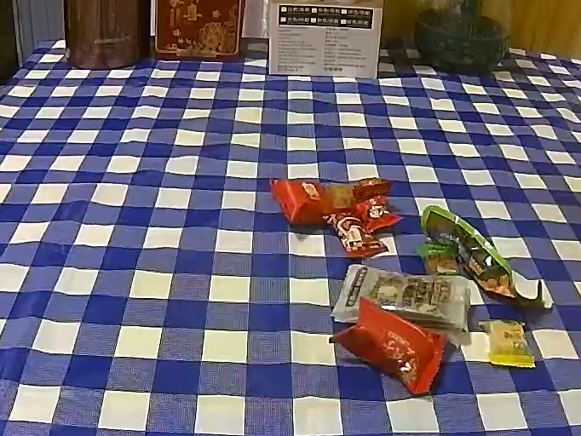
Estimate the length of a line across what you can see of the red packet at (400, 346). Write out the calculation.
Physical size ≈ 5.6 cm
Opposite edges: (358, 319), (437, 370)
Apparent size = sqrt((437 - 358)^2 + (370 - 319)^2) = 94 px
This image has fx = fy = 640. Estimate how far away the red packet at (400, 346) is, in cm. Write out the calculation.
Distance from the camera = focal length * physical size / apparent size = 640 * 5.6 / 94 = 38.1 cm
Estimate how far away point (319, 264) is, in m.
0.46
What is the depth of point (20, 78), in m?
0.66
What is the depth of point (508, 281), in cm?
43.1
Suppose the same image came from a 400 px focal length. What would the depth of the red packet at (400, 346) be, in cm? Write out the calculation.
Distance from the camera = focal length * physical size / apparent size = 400 * 5.6 / 94 = 23.8 cm
